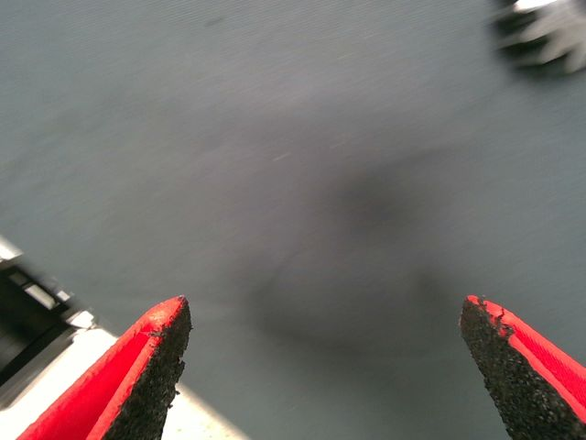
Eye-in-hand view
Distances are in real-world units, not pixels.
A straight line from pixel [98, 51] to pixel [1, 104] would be 0.055 metres long.
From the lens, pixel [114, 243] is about 0.168 metres away.
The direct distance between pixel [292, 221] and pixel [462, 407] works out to 0.124 metres.
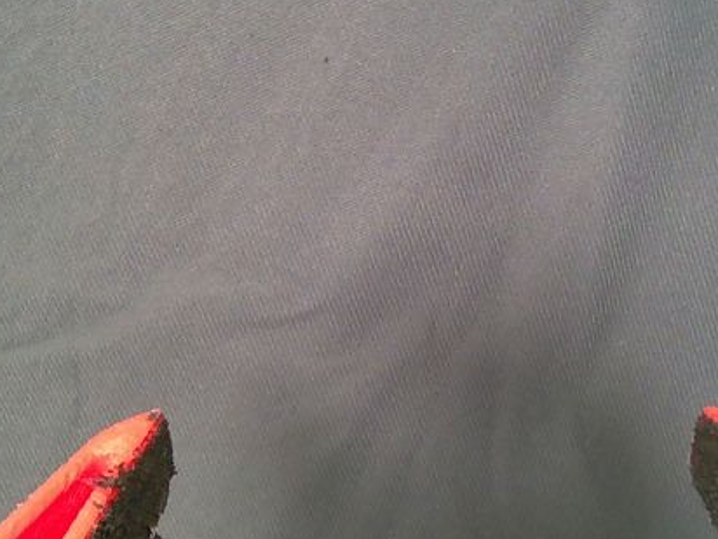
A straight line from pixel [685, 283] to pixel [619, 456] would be 0.046 metres long.
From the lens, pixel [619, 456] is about 0.166 metres away.
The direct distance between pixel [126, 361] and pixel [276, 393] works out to 0.037 metres.
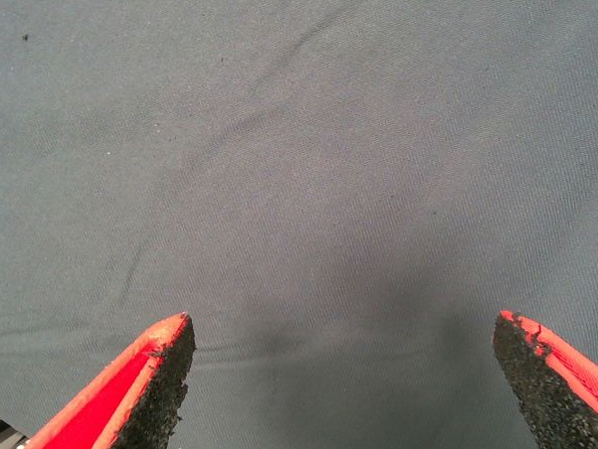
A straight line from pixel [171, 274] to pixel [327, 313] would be 0.067 metres long.
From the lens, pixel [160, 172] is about 0.161 metres away.
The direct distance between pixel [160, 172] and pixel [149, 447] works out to 0.114 metres.
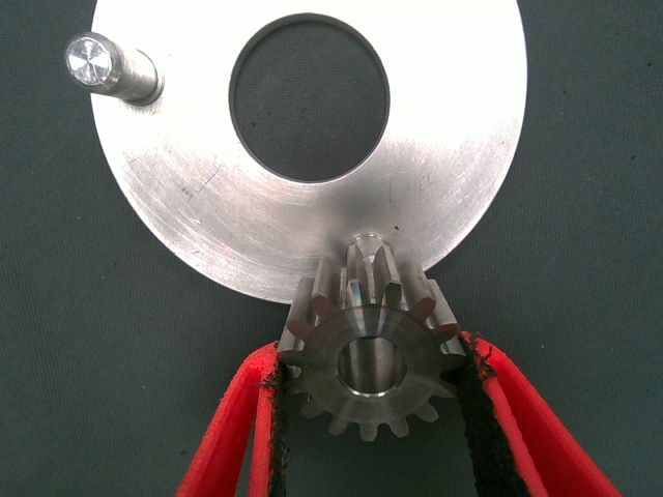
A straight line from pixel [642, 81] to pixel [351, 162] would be 0.098 metres long.
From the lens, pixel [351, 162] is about 0.133 metres away.
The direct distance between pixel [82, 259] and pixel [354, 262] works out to 0.105 metres.
